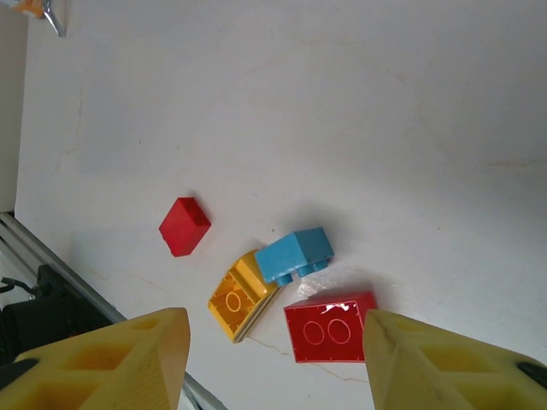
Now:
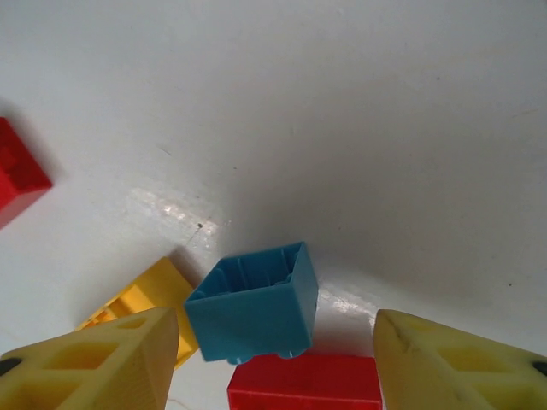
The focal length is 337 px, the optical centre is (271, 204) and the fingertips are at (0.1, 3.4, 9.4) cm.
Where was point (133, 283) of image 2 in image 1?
[240, 259]
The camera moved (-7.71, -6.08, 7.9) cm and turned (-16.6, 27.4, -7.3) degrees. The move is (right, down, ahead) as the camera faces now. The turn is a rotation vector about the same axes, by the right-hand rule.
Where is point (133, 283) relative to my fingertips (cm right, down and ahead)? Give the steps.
Match in image 1: (240, 259)
Lens distortion: small
Without the rotation = (240, 259) rotated by (16.6, -27.4, 7.3) degrees = (53, 143)
Parallax in y = 143 - 283 = -140 px
Pixels from centre = 143 - 204 = -61 px
Depth = (focal length * move down - pixels from centre * move ahead) / parallax = (337 * (-6.08) - (-61) * 7.9) / (-140) = (-2048.96 - (-481.9)) / (-140) = -1567.06 / (-140) = 11.2 cm
Right of the camera = (x - centre x) * depth / focal length = (133 - 271) * 11.2 / 337 = -4.6 cm
Down from the camera = (y - centre y) * depth / focal length = (283 - 204) * 11.2 / 337 = 2.6 cm
From the fingertips = (right, down, depth) - fingertips = (-4.6, 2.6, 11.2) - (0.1, 3.4, 9.4) = (-4.7, -0.8, 1.8) cm
Would the fingertips close on that exact spot? no
